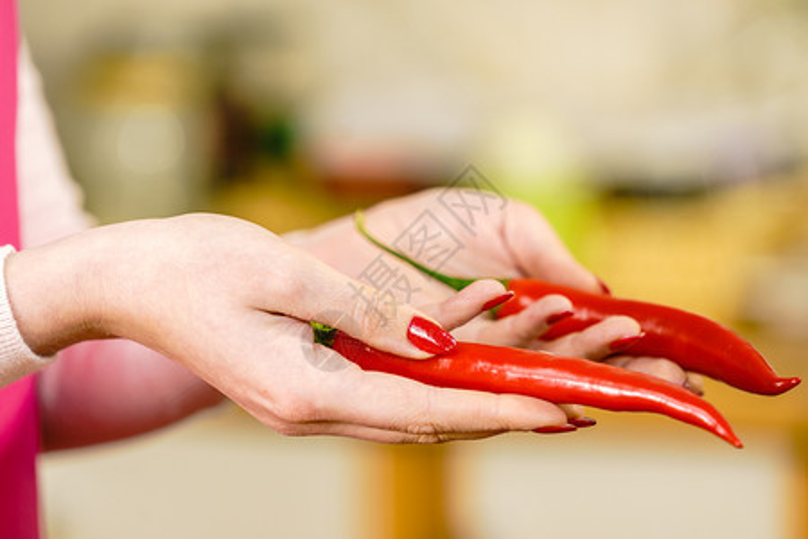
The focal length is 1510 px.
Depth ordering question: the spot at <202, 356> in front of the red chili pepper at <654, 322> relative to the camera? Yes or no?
yes
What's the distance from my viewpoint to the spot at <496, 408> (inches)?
17.6
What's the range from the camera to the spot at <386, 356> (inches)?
18.6
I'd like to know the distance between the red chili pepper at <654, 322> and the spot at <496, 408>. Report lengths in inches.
4.5
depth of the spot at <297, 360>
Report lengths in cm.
45.6
